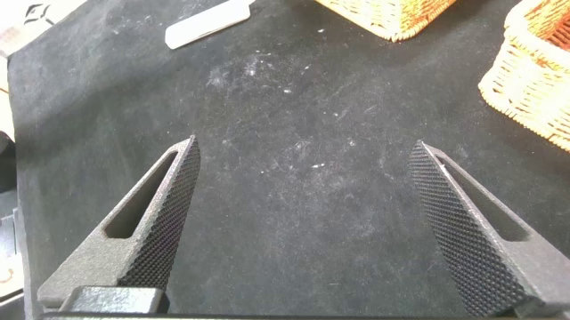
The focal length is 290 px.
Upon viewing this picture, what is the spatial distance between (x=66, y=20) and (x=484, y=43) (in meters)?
0.709

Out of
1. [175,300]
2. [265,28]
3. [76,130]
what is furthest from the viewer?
[76,130]

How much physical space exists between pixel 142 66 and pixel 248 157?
0.251 m

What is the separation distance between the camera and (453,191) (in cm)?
10.5

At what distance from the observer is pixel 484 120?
9.30 inches

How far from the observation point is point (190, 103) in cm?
35.4

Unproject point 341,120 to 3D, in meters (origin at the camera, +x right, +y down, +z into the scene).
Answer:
(0.056, -0.041, 0.278)

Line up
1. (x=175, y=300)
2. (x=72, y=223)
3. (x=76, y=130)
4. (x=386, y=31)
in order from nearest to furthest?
(x=175, y=300) < (x=386, y=31) < (x=72, y=223) < (x=76, y=130)

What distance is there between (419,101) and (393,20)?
0.294ft

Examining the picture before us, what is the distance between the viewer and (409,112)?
0.260 meters

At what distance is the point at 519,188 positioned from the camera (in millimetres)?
207

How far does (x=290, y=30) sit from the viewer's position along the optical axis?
357 millimetres

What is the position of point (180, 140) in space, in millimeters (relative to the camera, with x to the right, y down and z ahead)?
(-118, -27, 332)

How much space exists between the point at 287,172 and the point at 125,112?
25.4 cm

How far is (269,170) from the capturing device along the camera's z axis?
0.915ft

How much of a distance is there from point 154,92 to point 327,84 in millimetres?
232

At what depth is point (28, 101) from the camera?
1.553 ft

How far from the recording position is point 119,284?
0.077 metres

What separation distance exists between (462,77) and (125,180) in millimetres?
363

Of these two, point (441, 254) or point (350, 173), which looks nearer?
point (441, 254)

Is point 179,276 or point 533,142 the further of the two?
point 179,276

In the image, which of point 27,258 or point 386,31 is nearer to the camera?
point 386,31

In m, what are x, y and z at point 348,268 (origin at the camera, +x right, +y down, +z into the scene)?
(0.050, 0.080, 0.219)
